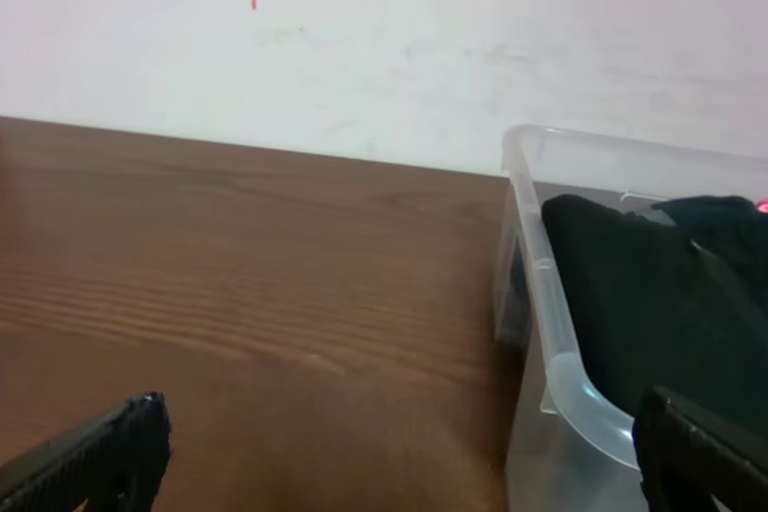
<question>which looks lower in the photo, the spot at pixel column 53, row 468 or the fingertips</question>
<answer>The spot at pixel column 53, row 468.</answer>
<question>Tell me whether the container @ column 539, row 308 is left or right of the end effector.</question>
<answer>Right.</answer>
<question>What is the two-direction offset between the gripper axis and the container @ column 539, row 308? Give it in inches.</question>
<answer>2.2 in to the right, then 1.1 in down.</answer>
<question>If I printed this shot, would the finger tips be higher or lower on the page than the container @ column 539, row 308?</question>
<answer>Lower.</answer>
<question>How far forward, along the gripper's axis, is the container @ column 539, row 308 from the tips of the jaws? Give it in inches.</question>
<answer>3.1 in.</answer>
